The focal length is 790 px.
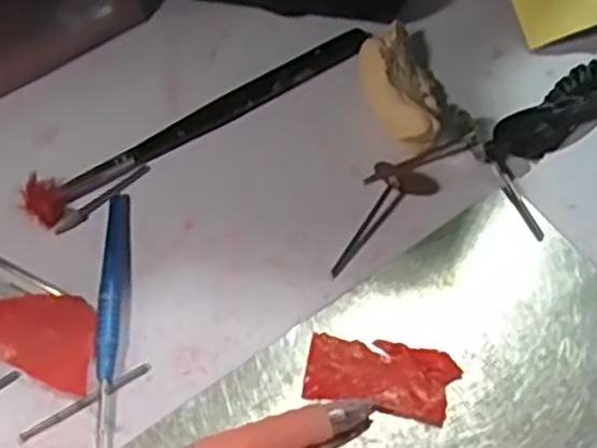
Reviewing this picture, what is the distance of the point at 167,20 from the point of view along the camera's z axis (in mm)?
335

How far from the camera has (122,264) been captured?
27.5cm

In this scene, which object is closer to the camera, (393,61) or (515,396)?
(515,396)

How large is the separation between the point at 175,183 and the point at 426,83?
0.106 m

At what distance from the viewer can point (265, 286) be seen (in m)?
0.277

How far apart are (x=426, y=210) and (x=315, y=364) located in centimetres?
7.6

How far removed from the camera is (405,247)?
28.9 cm

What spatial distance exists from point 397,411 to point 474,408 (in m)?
0.026

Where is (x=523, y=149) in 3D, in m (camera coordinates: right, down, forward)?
(0.085, -0.028, 0.301)

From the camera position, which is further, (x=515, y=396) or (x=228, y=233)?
(x=228, y=233)

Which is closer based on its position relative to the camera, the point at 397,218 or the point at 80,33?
the point at 397,218

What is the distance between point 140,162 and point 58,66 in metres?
0.063

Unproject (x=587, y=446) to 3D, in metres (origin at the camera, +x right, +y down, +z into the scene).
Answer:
(0.091, 0.070, 0.252)

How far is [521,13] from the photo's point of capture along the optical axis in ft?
1.112

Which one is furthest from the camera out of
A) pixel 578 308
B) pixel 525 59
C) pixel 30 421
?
pixel 525 59

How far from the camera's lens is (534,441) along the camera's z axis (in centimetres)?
25.1

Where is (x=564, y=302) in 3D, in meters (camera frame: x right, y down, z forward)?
(0.092, 0.027, 0.275)

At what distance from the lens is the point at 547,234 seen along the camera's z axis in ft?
0.951

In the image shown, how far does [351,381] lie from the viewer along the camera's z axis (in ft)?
0.842

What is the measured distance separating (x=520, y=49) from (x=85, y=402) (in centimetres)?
22.6

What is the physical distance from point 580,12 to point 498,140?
0.254 feet

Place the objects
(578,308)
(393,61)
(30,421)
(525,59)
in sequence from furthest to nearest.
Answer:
(525,59) > (393,61) > (578,308) > (30,421)

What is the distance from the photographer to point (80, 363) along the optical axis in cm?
25.7
